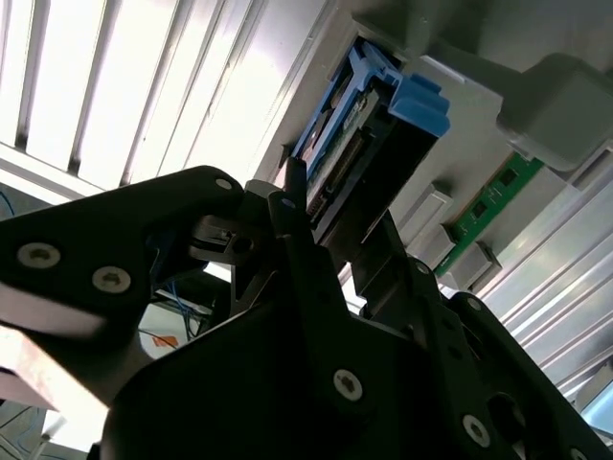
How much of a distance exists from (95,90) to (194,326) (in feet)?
3.883

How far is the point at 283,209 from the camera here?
11.3 centimetres

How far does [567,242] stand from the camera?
1.009 ft

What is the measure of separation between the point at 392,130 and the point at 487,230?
217mm

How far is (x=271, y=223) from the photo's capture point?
11.0 cm

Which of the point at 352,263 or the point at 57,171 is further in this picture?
the point at 57,171

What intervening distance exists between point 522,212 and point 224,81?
9.36 inches

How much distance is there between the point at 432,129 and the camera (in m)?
0.113

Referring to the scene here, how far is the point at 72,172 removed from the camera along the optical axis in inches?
11.64

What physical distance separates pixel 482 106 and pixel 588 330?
10.27 inches

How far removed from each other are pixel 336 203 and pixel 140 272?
0.261 feet

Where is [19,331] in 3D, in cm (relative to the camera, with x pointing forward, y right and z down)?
(6.4, -4.8, 1.8)

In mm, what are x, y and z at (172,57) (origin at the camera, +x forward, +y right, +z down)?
(247, -87, -111)

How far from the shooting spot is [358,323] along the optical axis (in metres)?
0.084

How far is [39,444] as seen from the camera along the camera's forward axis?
194.9 cm

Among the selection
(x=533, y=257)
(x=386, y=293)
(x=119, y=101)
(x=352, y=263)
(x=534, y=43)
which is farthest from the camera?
(x=533, y=257)

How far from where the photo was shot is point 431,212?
0.279m

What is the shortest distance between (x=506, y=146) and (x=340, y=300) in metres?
0.228

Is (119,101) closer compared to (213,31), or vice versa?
(213,31)

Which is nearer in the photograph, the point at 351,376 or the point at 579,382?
the point at 351,376

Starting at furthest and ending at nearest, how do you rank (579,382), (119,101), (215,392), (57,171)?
(579,382) → (57,171) → (119,101) → (215,392)

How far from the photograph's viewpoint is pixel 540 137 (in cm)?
11.9

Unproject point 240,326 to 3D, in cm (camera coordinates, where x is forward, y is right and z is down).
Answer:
(7.7, -1.3, 2.0)
